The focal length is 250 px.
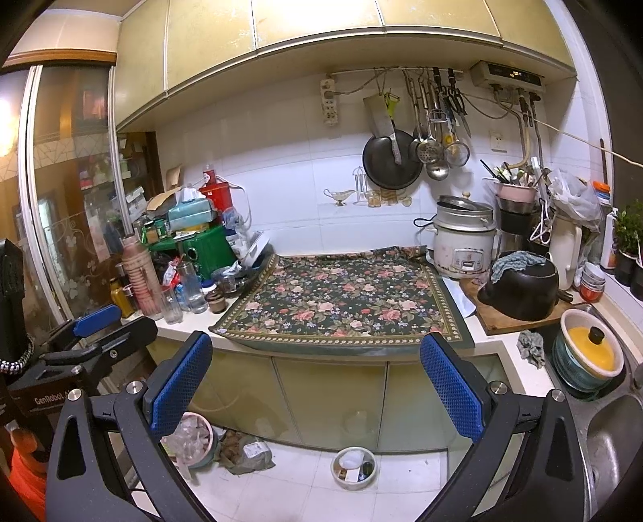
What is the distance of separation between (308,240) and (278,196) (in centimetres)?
24.1

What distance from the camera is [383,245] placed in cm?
104.1

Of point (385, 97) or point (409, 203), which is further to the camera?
point (409, 203)

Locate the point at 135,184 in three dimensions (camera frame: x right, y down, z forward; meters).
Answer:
(-0.964, -0.431, 1.016)

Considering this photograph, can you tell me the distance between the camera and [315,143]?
92.5 cm

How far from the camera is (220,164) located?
1.043 metres

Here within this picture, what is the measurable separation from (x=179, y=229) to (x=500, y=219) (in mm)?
1319

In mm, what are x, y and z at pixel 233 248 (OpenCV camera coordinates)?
(-345, -70, 1003)

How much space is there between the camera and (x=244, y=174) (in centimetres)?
104.0

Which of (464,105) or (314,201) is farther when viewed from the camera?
(314,201)

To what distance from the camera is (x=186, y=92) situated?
687 millimetres

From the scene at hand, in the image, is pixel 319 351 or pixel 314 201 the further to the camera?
pixel 314 201

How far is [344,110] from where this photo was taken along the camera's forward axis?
2.742 ft

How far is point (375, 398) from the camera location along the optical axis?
2.206 feet

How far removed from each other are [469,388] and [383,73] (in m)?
1.014

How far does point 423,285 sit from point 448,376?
78.4 centimetres

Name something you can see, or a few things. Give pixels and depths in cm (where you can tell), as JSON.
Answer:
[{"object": "lidded bowl", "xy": [589, 349]}, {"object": "black pot", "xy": [523, 285], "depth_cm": 47.5}, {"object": "rice cooker", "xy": [462, 241], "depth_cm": 71.3}, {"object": "crumpled bag", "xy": [247, 454], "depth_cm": 89.0}, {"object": "crumpled grey rag", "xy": [531, 348]}, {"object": "floral cloth", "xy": [346, 301], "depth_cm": 78.6}]

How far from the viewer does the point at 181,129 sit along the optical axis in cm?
99.9
